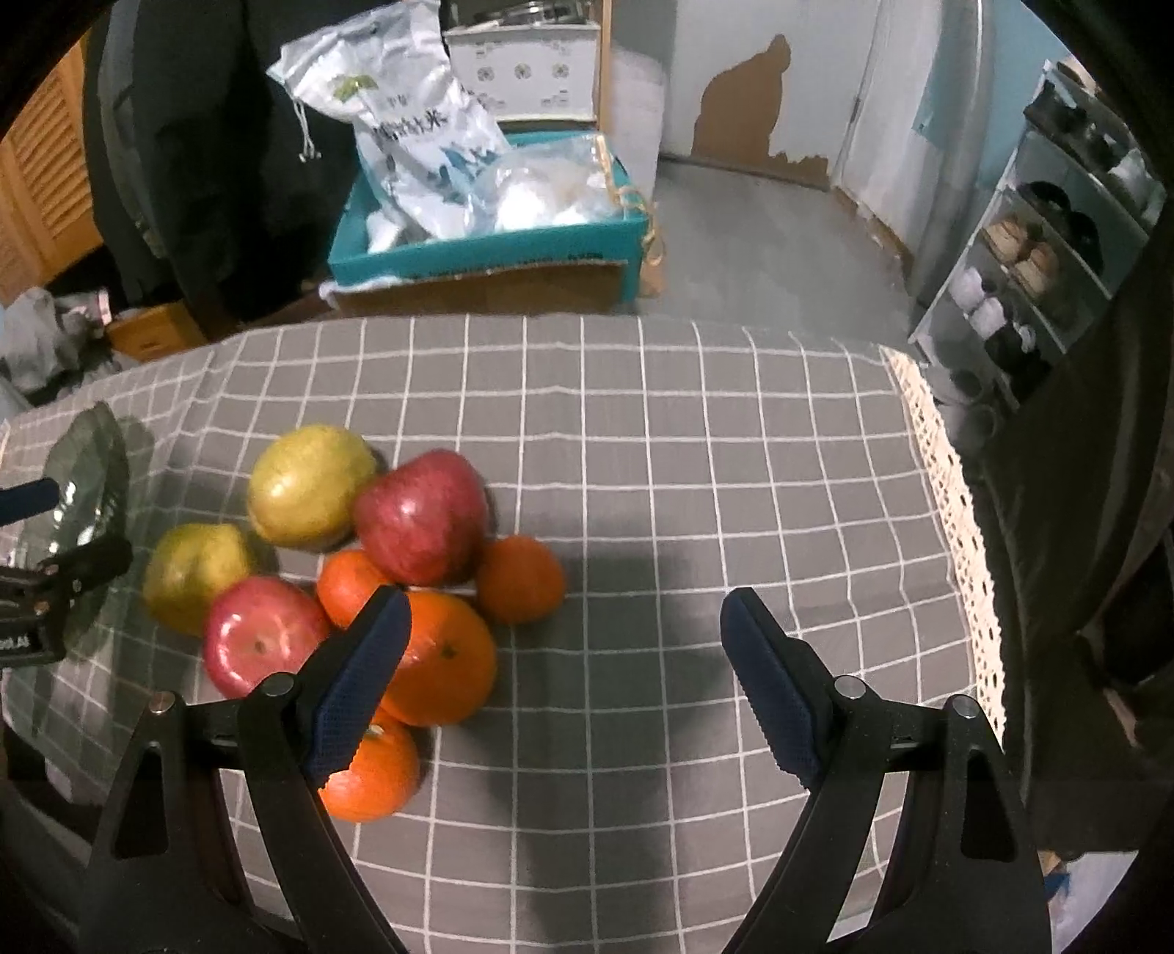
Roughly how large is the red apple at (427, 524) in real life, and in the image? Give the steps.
Real size ≈ 6.3 cm
Opposite edges: (397, 467), (458, 581)
Apparent size = √((458 - 397)² + (581 - 467)²) = 129 px
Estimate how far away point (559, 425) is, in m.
0.287
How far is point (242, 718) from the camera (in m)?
0.056
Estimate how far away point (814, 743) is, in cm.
6.0
